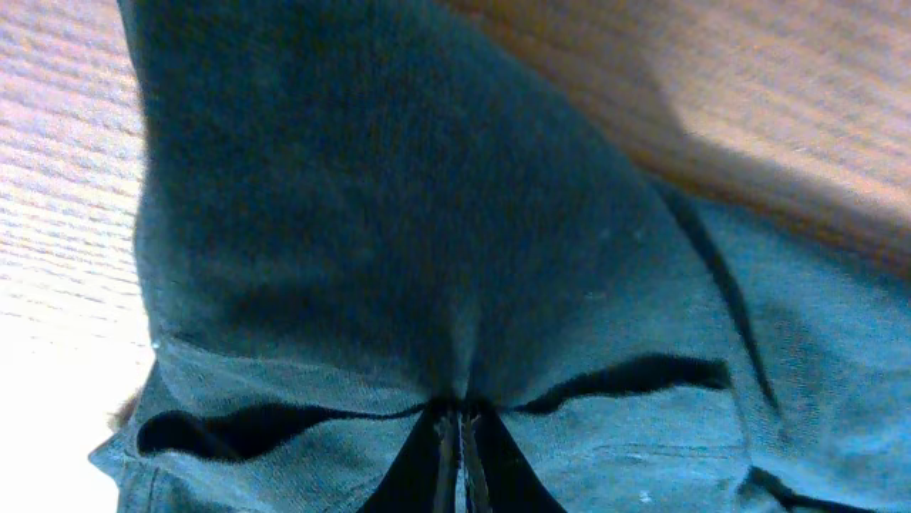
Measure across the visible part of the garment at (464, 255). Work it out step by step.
True size: about 14.7 cm
Edge pixels: (136, 255), (853, 257)
Apparent size = sqrt((853 - 136)^2 + (257 - 255)^2) = 717 px
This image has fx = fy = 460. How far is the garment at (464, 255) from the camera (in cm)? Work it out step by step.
Distance from the camera = focal length * true size / apparent size = 460 * 14.7 / 717 = 9.4 cm
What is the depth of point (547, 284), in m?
0.090
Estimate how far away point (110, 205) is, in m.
0.096
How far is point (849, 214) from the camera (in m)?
0.096
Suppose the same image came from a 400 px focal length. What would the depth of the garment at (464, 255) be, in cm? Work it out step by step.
Distance from the camera = focal length * true size / apparent size = 400 * 14.7 / 717 = 8.2 cm
